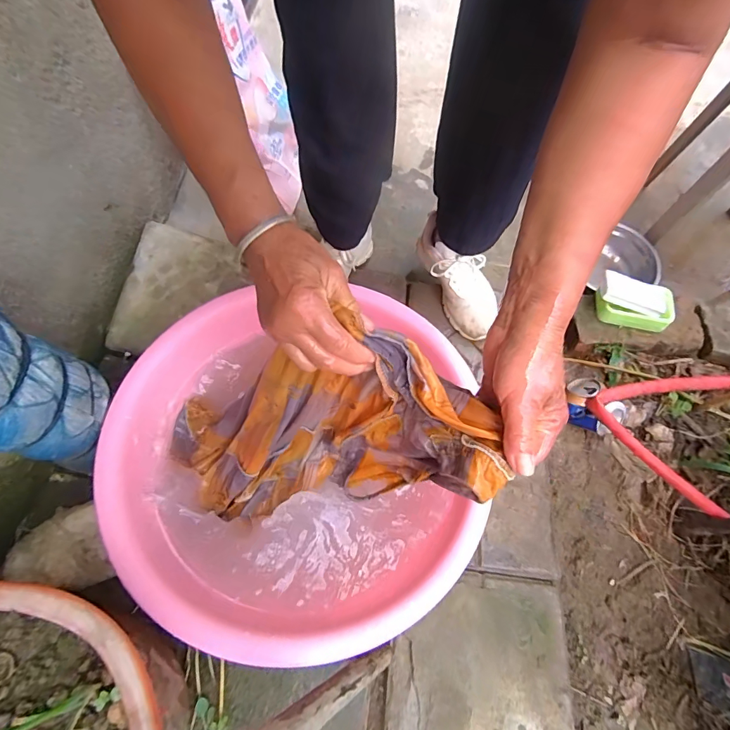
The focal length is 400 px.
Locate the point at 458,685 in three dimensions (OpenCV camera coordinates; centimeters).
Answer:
(11.9, 40.9, 50.7)

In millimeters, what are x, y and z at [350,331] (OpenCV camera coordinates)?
(-11, -25, 301)

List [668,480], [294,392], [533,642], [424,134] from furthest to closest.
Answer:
[424,134] > [668,480] > [533,642] > [294,392]

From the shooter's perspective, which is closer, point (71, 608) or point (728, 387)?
point (71, 608)

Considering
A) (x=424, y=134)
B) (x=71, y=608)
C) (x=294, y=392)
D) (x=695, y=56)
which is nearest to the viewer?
(x=695, y=56)

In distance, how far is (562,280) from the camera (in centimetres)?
27.8

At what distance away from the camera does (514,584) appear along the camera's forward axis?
0.574 meters

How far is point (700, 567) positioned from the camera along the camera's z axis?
610mm

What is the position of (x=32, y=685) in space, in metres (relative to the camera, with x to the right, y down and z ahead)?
(-0.236, 0.227, 0.282)

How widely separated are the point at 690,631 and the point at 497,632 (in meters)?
0.287

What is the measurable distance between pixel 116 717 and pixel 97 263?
22.89 inches

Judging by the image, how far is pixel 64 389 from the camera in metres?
0.400

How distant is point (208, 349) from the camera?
571 mm

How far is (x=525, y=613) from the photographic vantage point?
557mm

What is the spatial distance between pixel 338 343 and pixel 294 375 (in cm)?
10.6

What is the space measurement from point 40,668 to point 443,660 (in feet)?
1.439

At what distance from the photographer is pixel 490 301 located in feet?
2.342

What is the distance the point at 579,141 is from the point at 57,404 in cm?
50.4

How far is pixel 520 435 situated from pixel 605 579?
486mm

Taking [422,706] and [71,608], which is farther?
[422,706]

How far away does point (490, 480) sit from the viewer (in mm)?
298

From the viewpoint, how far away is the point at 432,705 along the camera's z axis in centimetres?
49.3

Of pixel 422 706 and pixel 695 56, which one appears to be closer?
pixel 695 56
